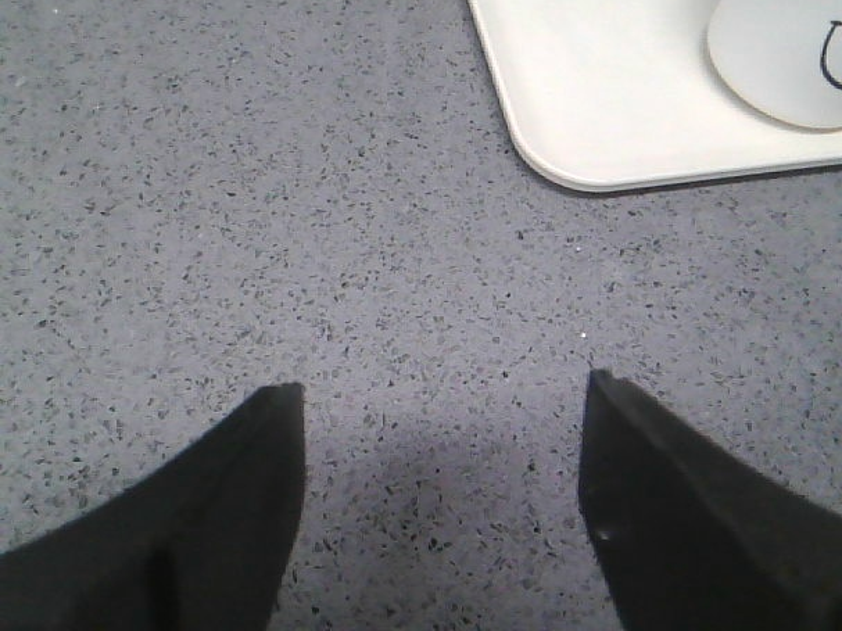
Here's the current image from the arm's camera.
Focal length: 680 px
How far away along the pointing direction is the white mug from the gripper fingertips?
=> Approx. 0.200 meters.
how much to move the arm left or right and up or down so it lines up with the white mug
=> Right: 0.148 meters, up: 0.063 meters.
